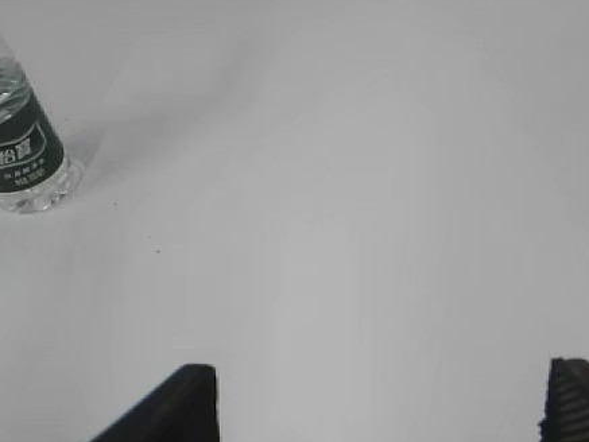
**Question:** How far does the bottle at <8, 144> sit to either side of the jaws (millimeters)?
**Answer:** From here, 211 millimeters left.

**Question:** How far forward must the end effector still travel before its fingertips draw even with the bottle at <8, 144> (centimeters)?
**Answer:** Estimated 28.7 centimeters.

